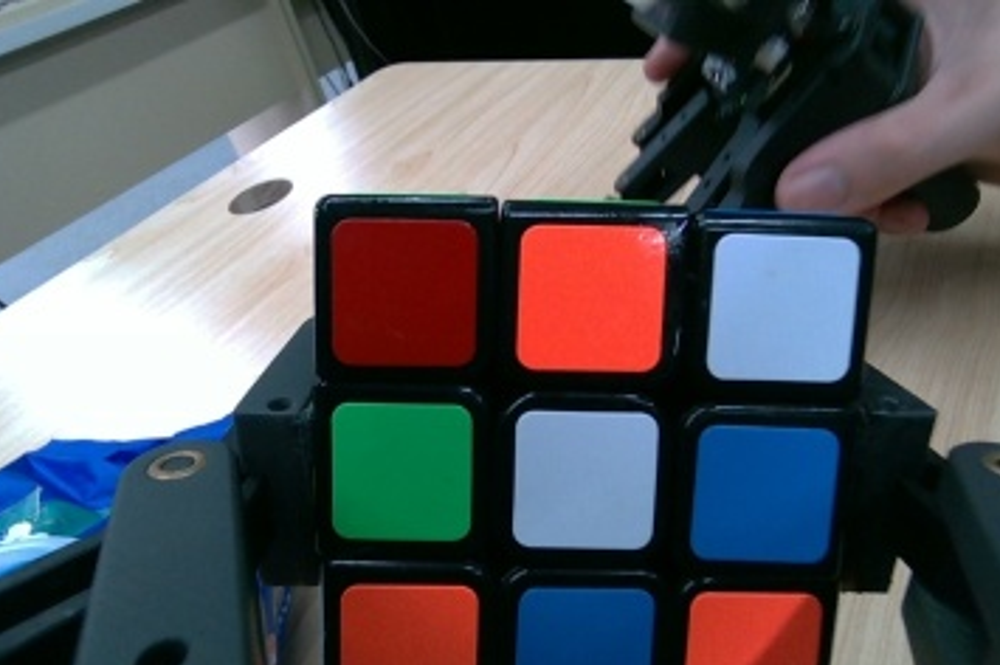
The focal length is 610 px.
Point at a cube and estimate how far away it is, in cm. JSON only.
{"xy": [587, 455], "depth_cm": 7.0}
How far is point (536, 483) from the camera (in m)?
0.07
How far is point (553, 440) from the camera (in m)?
0.07
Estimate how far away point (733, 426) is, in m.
0.07
